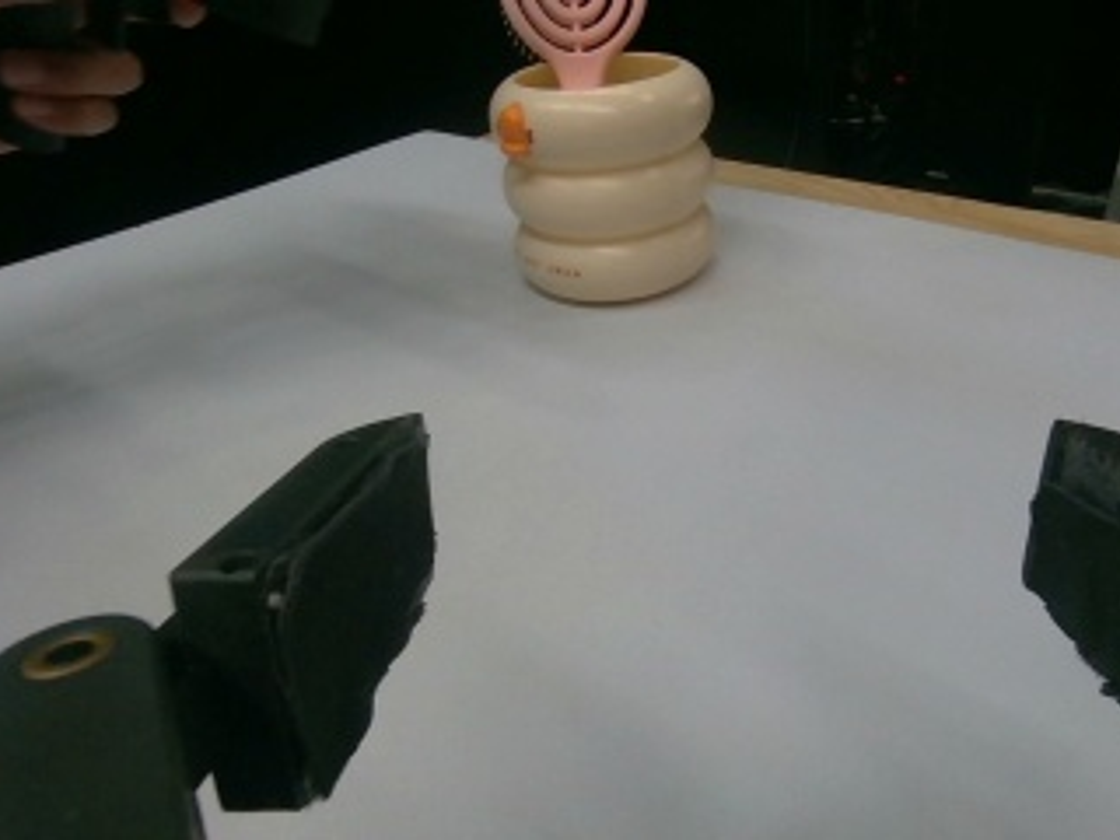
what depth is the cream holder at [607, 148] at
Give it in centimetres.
32.2 centimetres
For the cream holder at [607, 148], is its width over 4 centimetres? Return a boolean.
true
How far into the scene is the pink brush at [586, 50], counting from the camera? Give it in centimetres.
33.9 centimetres
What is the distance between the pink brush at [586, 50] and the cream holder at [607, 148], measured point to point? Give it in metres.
0.054 metres
